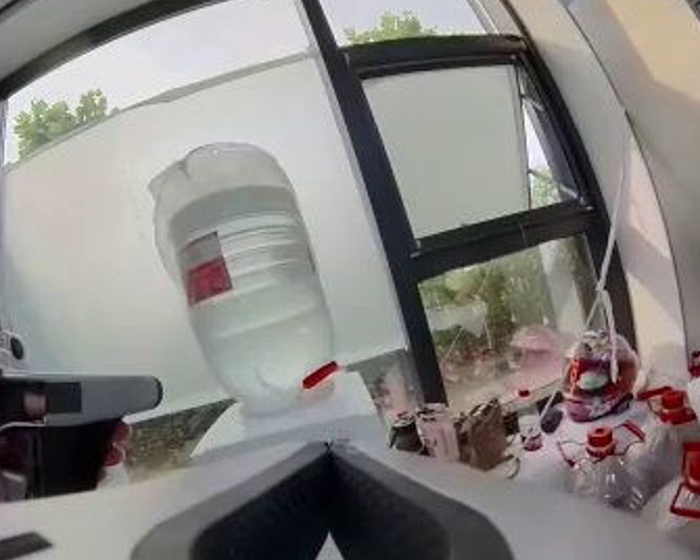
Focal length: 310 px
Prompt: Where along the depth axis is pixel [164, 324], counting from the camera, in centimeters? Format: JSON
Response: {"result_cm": 101.9}

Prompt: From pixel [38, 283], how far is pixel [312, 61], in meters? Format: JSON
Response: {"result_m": 1.452}

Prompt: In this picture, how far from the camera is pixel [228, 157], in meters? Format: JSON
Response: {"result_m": 0.496}

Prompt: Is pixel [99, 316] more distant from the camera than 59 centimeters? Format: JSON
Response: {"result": true}

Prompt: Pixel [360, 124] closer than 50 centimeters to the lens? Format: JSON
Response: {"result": false}

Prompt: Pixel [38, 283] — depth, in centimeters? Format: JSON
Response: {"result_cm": 97.3}

